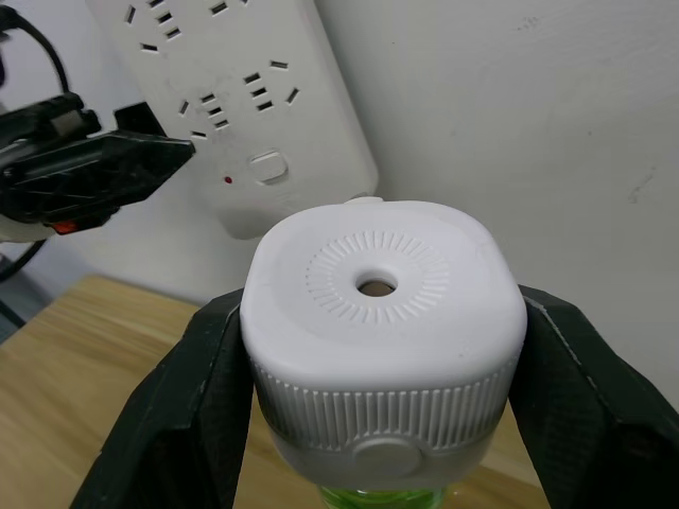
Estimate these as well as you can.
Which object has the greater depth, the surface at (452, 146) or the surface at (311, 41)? Farther: the surface at (452, 146)
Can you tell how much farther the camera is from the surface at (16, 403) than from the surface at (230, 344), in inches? 16.2 inches.
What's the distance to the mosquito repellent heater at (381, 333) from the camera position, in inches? I'd estimate 2.8 inches.
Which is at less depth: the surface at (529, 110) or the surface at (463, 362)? the surface at (463, 362)
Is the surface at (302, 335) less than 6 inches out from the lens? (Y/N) Y
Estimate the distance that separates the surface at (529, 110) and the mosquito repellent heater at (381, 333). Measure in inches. The distance is about 5.8 inches.
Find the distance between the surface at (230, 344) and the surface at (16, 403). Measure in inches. About 22.6 inches.
